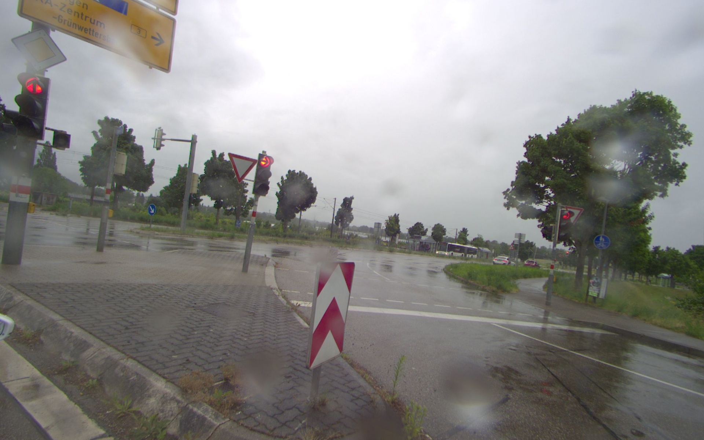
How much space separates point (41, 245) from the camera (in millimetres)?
10197

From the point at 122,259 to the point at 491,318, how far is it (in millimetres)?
9674

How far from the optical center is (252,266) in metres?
12.1

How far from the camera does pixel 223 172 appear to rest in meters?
43.0

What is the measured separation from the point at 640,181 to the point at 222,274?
1742 centimetres

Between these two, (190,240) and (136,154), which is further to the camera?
(136,154)

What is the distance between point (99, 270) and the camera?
7.50 metres

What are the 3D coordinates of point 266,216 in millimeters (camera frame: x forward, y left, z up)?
(10299, 2477, 359)

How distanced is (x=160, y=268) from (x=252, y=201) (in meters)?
55.2

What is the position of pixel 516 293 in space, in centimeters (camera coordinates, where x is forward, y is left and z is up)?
(1594, -718, -268)

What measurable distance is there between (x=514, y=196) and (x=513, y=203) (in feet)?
1.53

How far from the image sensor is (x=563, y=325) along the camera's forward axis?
9.89 m

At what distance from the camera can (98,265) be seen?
26.3 feet

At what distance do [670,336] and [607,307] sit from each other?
19.9 ft

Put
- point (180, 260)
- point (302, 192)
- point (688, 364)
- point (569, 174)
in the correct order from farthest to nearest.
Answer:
point (302, 192), point (569, 174), point (180, 260), point (688, 364)

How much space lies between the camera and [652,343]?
9095mm

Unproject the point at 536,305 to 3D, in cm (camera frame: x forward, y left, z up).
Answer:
(1328, -671, -267)

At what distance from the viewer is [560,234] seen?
13132mm

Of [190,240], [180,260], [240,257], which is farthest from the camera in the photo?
[190,240]

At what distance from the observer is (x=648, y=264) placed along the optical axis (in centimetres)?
7643

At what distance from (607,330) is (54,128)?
46.3 ft

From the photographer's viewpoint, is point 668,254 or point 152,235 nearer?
point 152,235

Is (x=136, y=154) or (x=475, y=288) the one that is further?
(x=136, y=154)
